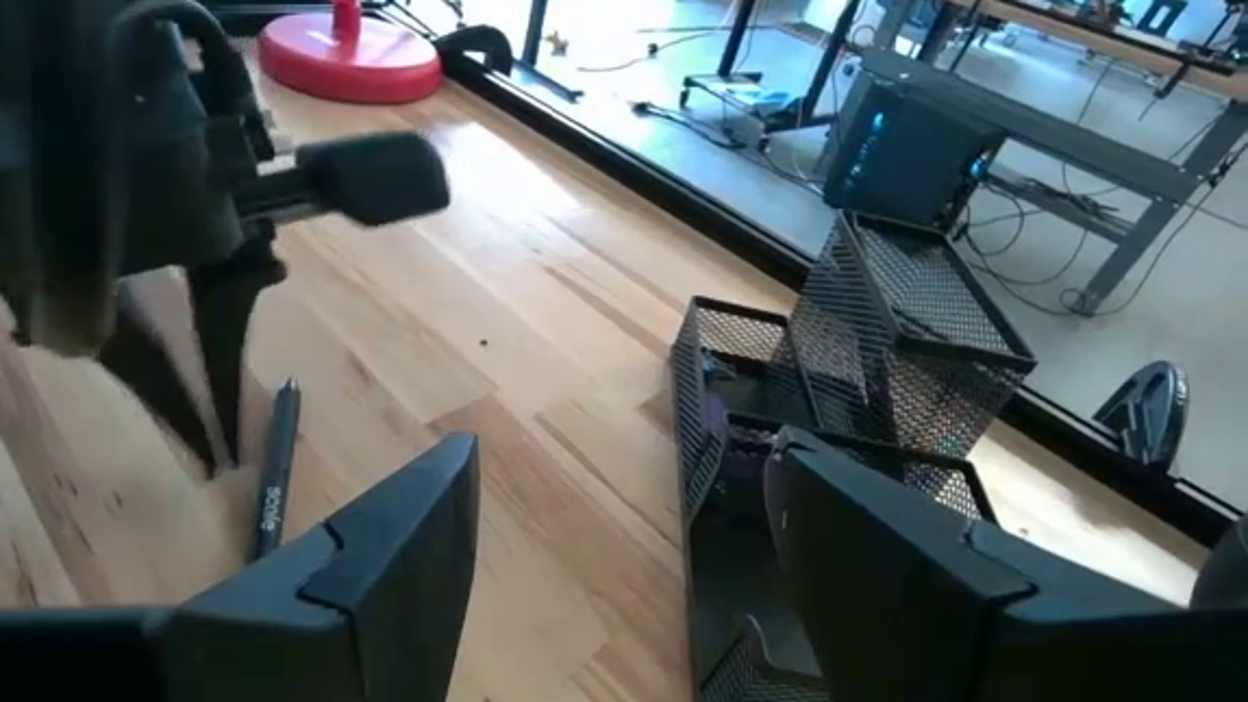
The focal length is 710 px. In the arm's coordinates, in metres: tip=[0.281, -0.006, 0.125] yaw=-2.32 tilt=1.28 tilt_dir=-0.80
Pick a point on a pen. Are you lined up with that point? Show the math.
Pen: at (272, 481)
Spot straight below the gripper: below the image
Gap right in the image ≈ -0.096 m
Gap up in the image ≈ 0.099 m
Image right, in the arm's axes = (cos(yaw), sin(yaw)) = (cos(-2.32), sin(-2.32)) = (-0.681, -0.732)
Image up, in the arm's axes = (-sin(yaw), cos(yaw)) = (0.732, -0.681)
Move = gap right · image right + gap up · image up = -0.096 · (-0.681, -0.732) + 0.099 · (0.732, -0.681) = (0.138, 0.003) m
Goal = tip + move = (0.281, -0.006) + (0.138, 0.003) = (0.419, -0.003) m
Length of the move = √(0.138² + 0.003²) = 0.138 m
Lined up (within 0.02 m)? 0.138 ≥ 0.02, so no
